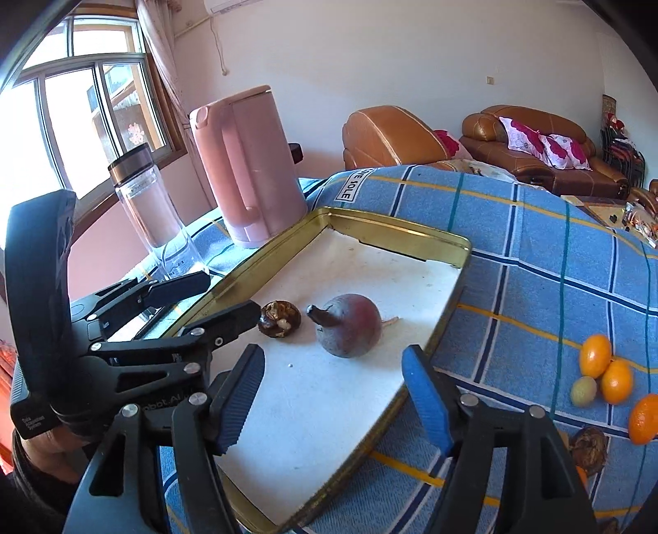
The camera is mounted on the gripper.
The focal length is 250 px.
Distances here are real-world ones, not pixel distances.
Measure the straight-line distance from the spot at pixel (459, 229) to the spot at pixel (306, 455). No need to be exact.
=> ~29 cm
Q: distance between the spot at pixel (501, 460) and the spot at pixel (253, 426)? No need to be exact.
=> ~19 cm
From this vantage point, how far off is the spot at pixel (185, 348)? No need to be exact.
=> ~10 cm
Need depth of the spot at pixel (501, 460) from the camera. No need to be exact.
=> ~11 cm
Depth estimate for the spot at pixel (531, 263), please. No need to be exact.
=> ~22 cm
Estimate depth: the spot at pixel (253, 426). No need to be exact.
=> ~17 cm
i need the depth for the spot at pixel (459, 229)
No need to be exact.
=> ~28 cm
